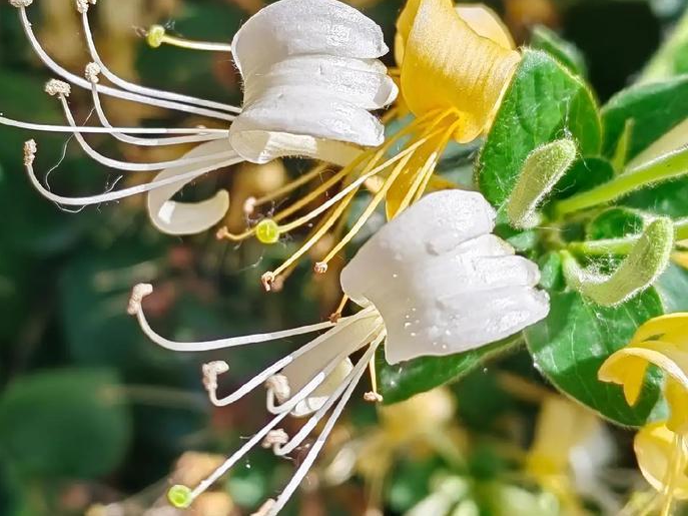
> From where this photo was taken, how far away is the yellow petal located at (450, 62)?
0.126 m or so.
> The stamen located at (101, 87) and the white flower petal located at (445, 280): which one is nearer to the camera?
The white flower petal is closer.
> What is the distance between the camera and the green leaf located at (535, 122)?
I'd say 0.134 m.
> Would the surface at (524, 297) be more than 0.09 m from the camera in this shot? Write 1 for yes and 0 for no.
1
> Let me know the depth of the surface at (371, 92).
Estimated at 0.126 m.
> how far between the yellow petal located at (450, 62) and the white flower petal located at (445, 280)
Roughly 0.018 m in a straight line.
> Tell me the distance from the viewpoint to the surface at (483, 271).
About 0.120 m from the camera.
